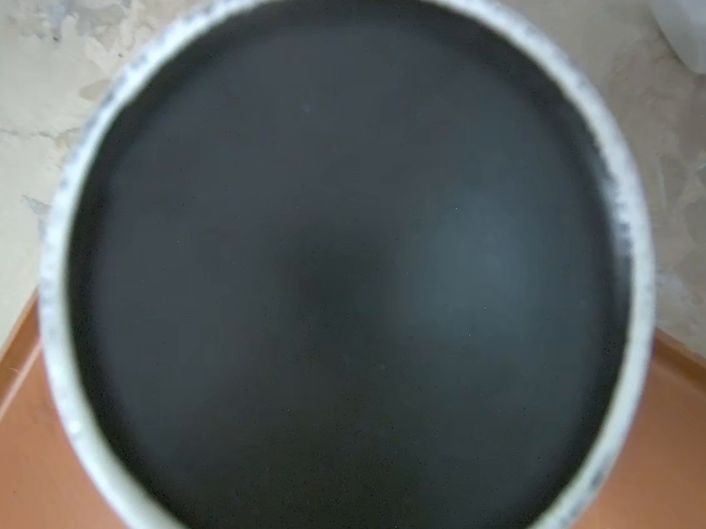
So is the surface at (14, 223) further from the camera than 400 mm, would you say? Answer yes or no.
No

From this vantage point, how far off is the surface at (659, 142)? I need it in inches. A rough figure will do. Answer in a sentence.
The camera is separated from the surface at (659, 142) by 7 in.

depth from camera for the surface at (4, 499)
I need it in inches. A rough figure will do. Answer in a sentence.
From where the picture was taken, the surface at (4, 499) is about 8 in away.

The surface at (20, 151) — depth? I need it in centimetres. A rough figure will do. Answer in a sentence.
The distance from the camera to the surface at (20, 151) is 23 cm.

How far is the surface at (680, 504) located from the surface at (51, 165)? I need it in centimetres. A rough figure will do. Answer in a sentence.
The 3D distance between the surface at (680, 504) and the surface at (51, 165) comes to 32 cm.

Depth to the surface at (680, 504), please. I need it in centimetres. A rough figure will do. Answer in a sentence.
The distance between the lens and the surface at (680, 504) is 15 cm.

